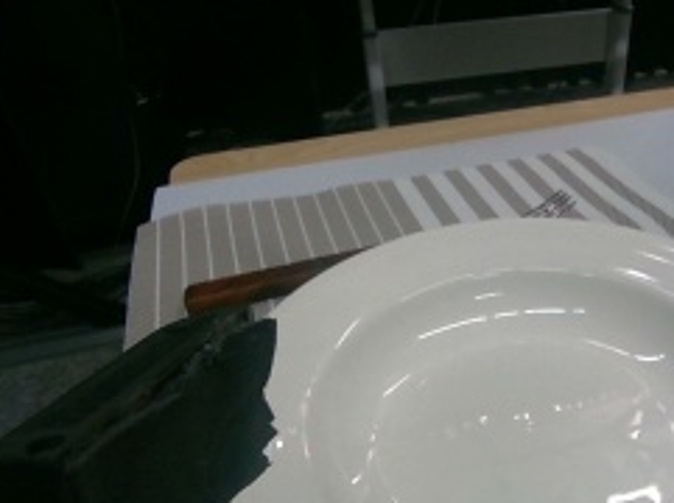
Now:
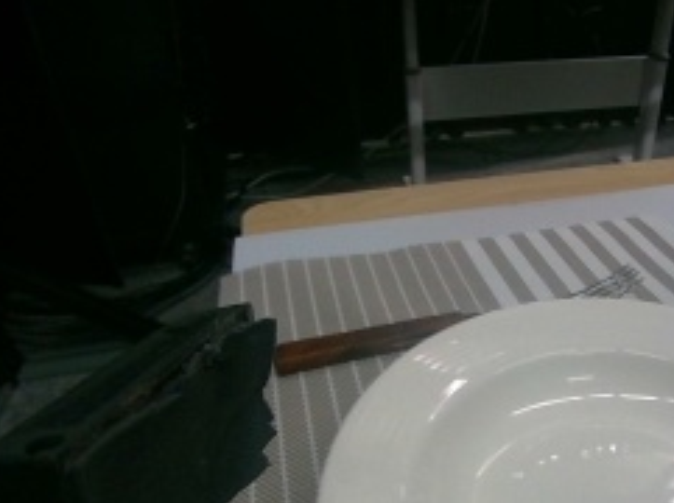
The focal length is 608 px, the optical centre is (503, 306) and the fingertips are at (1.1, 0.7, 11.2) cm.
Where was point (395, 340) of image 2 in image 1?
[314, 275]
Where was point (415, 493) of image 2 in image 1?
[316, 417]
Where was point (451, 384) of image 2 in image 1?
[358, 309]
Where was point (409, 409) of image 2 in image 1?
[312, 336]
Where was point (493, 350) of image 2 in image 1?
[405, 274]
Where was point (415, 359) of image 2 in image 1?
[320, 284]
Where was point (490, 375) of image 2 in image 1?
[402, 299]
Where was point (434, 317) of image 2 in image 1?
[357, 249]
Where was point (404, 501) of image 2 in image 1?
[305, 423]
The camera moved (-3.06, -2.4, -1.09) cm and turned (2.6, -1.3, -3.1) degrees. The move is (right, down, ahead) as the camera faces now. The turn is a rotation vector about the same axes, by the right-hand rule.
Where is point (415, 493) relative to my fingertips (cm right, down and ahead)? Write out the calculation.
Same point in image 1: (316, 417)
Lens distortion: small
Without the rotation = (316, 417) rotated by (-2.6, 1.3, 3.1) degrees = (323, 435)
Disparity in x = 323 - 415 = -92 px
Pixels from centre = 323 - 503 = -180 px
Depth = (focal length × move right - pixels from centre × move ahead) / disparity = (608 × (-3.06) - (-180) × (-1.09)) / (-92) = (-1860.48 - 196.2) / (-92) = -2056.68 / (-92) = 22.4 cm
Right of the camera = (x - centre x) × depth / focal length = (415 - 503) × 22.4 / 608 = -3.2 cm
Down from the camera = (y - centre y) × depth / focal length = (493 - 306) × 22.4 / 608 = 6.9 cm
From the fingertips = (right, down, depth) - fingertips = (-3.2, 6.9, 22.4) - (1.1, 0.7, 11.2) = (-4.3, 6.2, 11.2) cm
Between the fingers? no
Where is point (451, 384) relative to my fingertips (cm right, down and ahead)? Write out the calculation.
Same point in image 1: (358, 309)
Lens distortion: small
Without the rotation = (358, 309) rotated by (-2.6, 1.3, 3.1) degrees = (372, 329)
Disparity in x = 372 - 451 = -79 px
Pixels from centre = 372 - 503 = -131 px
Depth = (focal length × move right - pixels from centre × move ahead) / disparity = (608 × (-3.06) - (-131) × (-1.09)) / (-79) = (-1860.48 - 142.79) / (-79) = -2003.27 / (-79) = 25.4 cm
Right of the camera = (x - centre x) × depth / focal length = (451 - 503) × 25.4 / 608 = -2.2 cm
Down from the camera = (y - centre y) × depth / focal length = (384 - 306) × 25.4 / 608 = 3.3 cm
From the fingertips = (right, down, depth) - fingertips = (-2.2, 3.3, 25.4) - (1.1, 0.7, 11.2) = (-3.3, 2.6, 14.2) cm
Between the fingers? no
